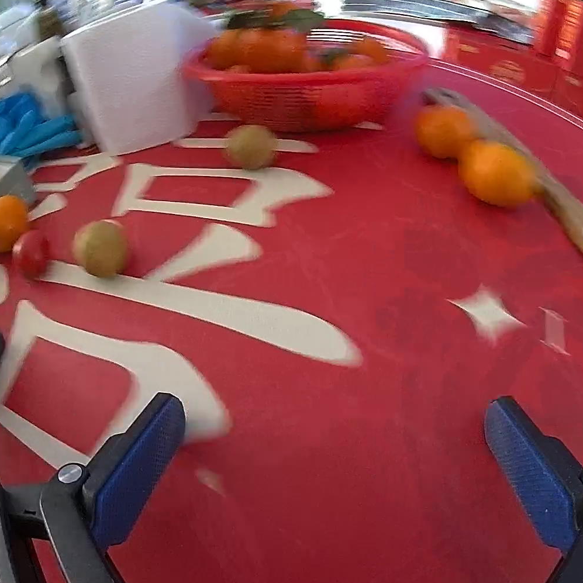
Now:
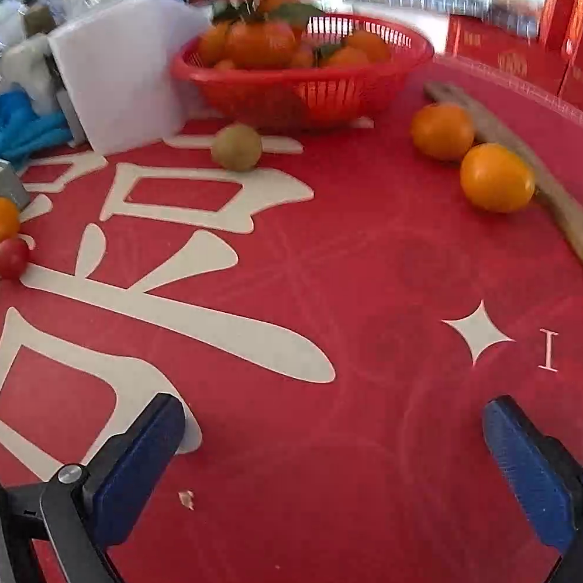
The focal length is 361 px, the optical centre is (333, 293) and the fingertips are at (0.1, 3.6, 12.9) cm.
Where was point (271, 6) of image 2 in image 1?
[281, 12]
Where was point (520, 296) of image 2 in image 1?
[522, 280]
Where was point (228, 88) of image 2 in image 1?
[241, 90]
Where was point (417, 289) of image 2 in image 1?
[425, 274]
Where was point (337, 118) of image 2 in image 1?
[345, 119]
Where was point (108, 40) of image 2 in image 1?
[122, 43]
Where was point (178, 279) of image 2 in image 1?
[196, 268]
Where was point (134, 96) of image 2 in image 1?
[148, 98]
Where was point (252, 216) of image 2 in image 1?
[266, 210]
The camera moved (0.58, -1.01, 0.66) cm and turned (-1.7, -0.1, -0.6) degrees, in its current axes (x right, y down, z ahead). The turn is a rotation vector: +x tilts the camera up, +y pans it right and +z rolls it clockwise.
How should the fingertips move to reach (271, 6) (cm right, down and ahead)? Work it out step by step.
In image 1: (281, 12)
Lens distortion: too large to triangulate
Estimated depth ≈ 17.1 cm
Right of the camera ≈ -3.9 cm
Down from the camera ≈ -18.0 cm
From the fingertips = (right, down, depth) − fingertips = (-3.9, -18.0, 17.1) − (0.1, 3.6, 12.9) = (-4.0, -21.6, 4.2) cm
If I closed now, would that point be between the fingertips? no
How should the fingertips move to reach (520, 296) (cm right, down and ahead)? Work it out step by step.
In image 1: (522, 280)
Lens distortion: large, but it has little effect on this depth
Without the rotation = (522, 280) rotated by (1.7, 0.1, 0.6) degrees = (523, 271)
Shift in y = 271 − 296 = -25 px
Pixels from centre = 271 − 293 = -22 px
Depth = (focal length × move down − pixels from centre × move ahead) / shift = (361 × (-1.01) − (-22) × 0.66) / (-25) = (-364.61 − (-14.52)) / (-25) = -350.09 / (-25) = 14.0 cm
Right of the camera ≈ 8.0 cm
Down from the camera ≈ 0.1 cm
From the fingertips = (right, down, depth) − fingertips = (8.0, 0.1, 14.0) − (0.1, 3.6, 12.9) = (7.9, -3.5, 1.1) cm
If I closed now, would that point be between the fingertips? no
